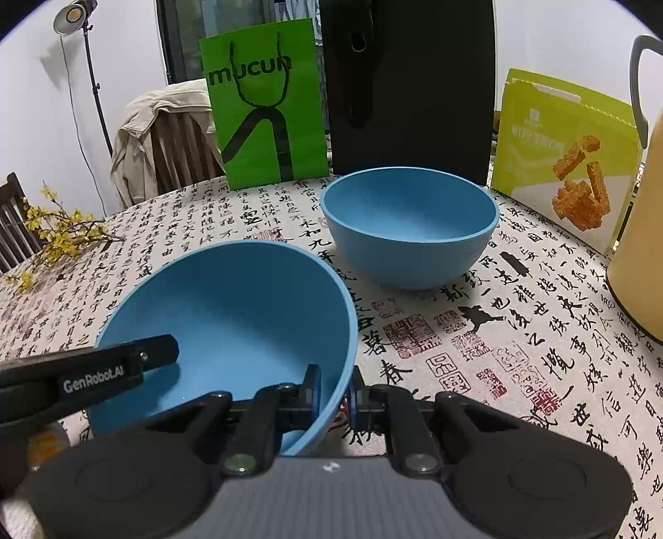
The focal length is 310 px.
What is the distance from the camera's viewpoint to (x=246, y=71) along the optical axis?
0.364m

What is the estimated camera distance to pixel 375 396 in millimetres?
99

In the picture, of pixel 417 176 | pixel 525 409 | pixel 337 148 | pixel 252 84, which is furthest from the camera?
pixel 337 148

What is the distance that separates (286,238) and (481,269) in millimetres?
220

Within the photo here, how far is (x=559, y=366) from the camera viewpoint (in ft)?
0.627

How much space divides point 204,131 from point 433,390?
3.904ft

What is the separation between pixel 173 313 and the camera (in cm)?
17.7

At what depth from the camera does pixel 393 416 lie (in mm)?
77

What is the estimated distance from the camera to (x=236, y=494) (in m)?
0.045

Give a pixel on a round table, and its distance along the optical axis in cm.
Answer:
[477,332], 22.8 cm

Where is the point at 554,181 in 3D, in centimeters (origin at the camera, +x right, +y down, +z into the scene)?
(30.4, -16.3, 32.0)

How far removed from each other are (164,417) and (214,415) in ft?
0.047

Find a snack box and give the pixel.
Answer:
(568, 166)

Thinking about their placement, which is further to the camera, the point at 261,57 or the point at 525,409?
the point at 261,57

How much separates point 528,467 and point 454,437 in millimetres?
24

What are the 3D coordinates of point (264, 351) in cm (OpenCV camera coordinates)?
(-4.3, 3.2, 19.0)

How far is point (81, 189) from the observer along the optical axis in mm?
1225

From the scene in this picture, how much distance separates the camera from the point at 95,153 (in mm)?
1186

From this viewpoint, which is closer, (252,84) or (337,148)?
(252,84)
